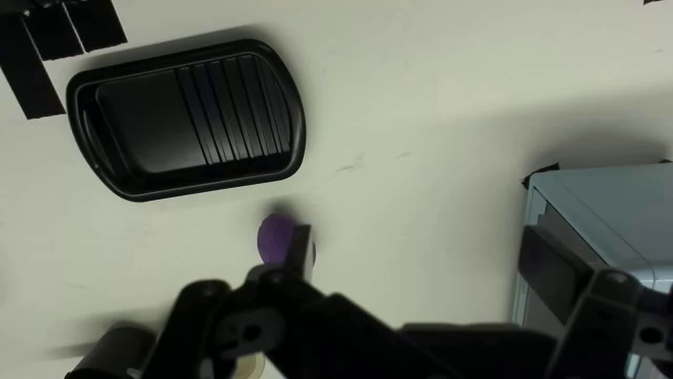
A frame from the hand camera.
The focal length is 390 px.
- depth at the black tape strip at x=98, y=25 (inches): 15.7
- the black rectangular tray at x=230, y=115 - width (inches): 6.0
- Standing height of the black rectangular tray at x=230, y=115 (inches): 0.9
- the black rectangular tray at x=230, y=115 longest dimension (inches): 10.1
